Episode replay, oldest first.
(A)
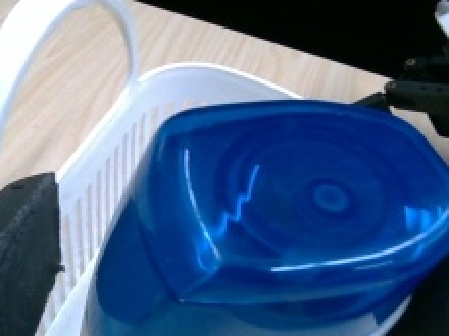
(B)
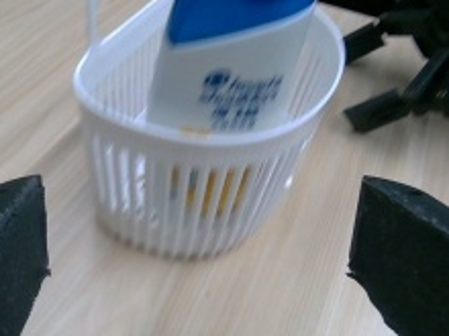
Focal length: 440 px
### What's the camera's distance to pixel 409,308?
87 millimetres

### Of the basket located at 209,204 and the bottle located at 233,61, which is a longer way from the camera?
the basket

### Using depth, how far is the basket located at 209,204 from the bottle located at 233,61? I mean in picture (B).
76 millimetres

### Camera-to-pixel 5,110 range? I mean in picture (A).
94 millimetres

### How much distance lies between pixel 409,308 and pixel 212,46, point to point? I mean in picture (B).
113 millimetres

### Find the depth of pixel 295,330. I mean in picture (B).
238 millimetres

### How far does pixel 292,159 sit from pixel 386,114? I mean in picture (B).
146 millimetres

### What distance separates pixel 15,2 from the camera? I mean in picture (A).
395 millimetres

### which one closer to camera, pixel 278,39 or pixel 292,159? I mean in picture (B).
pixel 278,39

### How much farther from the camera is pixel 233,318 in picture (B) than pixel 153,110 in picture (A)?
41 millimetres

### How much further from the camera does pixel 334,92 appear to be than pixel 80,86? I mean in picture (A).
61 millimetres

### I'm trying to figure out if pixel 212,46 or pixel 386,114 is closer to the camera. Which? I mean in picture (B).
pixel 212,46

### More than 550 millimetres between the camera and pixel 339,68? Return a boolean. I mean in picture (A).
false

